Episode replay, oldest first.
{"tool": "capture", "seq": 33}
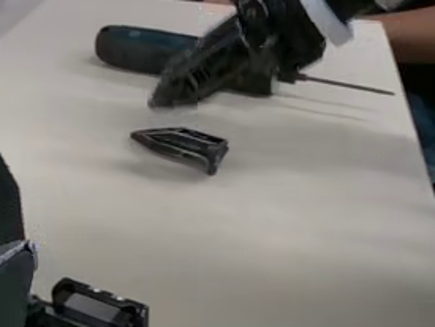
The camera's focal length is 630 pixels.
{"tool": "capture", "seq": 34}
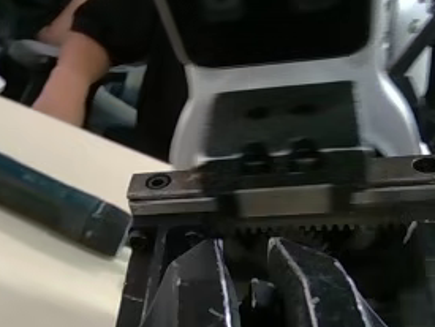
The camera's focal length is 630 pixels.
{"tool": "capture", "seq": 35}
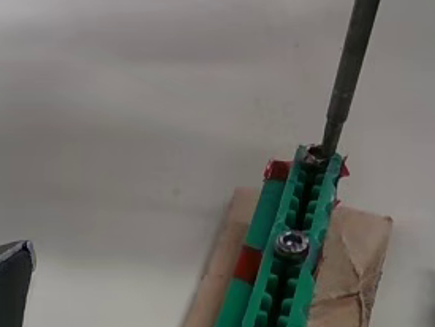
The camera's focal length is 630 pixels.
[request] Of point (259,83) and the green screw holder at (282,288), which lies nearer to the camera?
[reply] It looks like the green screw holder at (282,288) is nearer.
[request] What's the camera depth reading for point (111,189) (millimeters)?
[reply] I'd say 126 millimetres.
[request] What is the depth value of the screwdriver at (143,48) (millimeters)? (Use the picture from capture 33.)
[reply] Its depth is about 543 millimetres.
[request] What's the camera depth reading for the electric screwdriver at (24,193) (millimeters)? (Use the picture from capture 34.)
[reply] Roughly 474 millimetres.
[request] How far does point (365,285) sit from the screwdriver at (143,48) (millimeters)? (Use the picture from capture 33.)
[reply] Roughly 298 millimetres in a straight line.
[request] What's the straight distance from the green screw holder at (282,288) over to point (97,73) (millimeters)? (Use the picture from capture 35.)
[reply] ~83 millimetres
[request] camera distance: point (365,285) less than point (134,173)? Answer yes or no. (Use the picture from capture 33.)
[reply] yes
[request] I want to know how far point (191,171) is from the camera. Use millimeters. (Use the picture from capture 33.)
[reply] Maybe 426 millimetres.
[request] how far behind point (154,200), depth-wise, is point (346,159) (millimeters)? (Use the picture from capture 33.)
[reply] Looks like 64 millimetres.
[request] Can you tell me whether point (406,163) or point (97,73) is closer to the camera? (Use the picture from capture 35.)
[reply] Point (406,163).
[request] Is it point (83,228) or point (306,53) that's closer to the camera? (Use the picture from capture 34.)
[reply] Looks like point (306,53).
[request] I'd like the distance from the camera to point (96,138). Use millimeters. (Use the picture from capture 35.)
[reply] Estimated at 138 millimetres.
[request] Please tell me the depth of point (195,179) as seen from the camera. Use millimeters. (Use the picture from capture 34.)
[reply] The camera is 138 millimetres from point (195,179).
